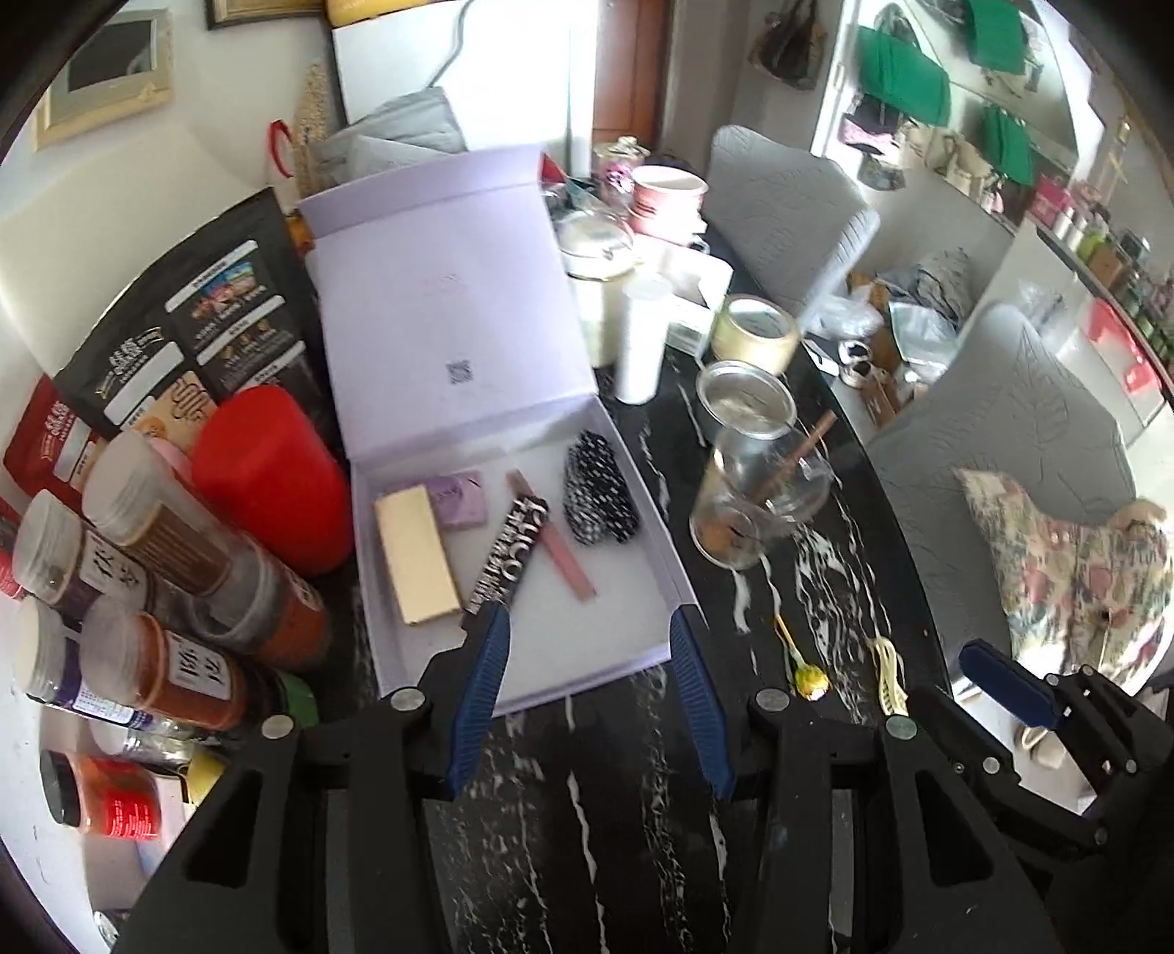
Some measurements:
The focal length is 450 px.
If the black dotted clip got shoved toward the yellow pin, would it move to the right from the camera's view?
Yes.

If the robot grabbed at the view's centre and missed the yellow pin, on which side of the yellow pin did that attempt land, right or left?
Left.

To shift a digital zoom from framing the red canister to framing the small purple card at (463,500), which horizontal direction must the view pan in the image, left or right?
Right.

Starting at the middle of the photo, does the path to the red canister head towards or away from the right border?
Away from.

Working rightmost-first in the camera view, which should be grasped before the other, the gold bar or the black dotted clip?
The black dotted clip.

